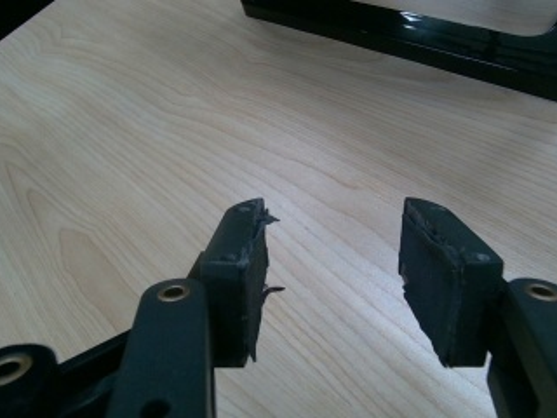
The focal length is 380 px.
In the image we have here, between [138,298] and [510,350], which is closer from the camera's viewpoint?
[510,350]

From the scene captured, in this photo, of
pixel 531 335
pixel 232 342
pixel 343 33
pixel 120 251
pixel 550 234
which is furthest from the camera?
pixel 343 33

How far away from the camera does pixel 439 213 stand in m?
0.088

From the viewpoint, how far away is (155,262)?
8.69 inches

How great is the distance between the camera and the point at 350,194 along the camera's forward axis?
20.2cm

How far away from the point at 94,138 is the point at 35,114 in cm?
8.9

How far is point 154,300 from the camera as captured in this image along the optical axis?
70mm

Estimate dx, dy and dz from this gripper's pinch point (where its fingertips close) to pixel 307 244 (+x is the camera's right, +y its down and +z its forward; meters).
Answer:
(-0.001, 0.012, 0.084)

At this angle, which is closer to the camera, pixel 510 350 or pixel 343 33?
pixel 510 350

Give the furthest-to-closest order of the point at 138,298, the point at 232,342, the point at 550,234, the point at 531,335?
the point at 138,298 → the point at 550,234 → the point at 232,342 → the point at 531,335

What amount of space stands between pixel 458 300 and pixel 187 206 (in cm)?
18.8

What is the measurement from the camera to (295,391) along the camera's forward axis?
162 mm

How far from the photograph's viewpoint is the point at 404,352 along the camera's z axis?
0.155 meters

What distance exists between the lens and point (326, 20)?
0.885ft

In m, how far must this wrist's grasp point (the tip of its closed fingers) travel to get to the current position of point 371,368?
0.079

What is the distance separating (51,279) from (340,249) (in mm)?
179

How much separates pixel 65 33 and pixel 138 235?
0.993ft

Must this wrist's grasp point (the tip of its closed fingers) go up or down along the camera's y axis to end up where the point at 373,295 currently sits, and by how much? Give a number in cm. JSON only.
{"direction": "down", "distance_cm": 3.3}

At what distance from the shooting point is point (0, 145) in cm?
33.7

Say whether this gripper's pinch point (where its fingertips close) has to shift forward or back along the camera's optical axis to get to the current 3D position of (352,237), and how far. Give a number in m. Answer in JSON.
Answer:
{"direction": "forward", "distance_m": 0.078}

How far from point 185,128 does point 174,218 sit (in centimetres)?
7.5

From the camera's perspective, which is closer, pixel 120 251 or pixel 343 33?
pixel 120 251

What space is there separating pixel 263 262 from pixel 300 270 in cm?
10.0

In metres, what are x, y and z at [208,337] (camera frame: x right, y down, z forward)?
(-0.011, 0.021, 0.062)

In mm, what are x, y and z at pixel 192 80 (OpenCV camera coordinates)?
(-67, -100, 300)

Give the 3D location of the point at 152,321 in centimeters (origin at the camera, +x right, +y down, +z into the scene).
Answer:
(-2.1, 1.9, 6.5)

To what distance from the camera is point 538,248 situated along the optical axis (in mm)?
158
